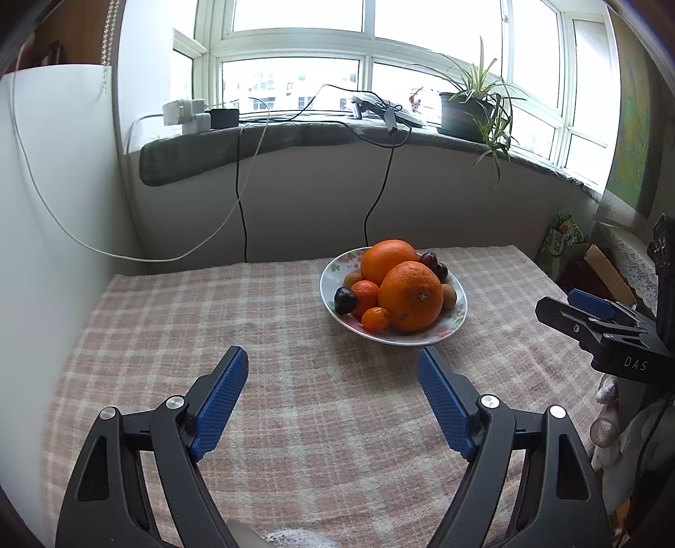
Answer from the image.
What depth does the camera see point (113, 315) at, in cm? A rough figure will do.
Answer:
27 centimetres.
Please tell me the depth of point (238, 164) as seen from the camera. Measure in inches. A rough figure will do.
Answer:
16 inches.
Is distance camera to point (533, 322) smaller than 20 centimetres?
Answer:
No.
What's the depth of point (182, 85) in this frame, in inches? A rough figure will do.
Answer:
26 inches.
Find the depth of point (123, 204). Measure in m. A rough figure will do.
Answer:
0.38 metres.
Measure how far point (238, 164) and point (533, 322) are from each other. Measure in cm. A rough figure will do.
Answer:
54 centimetres.
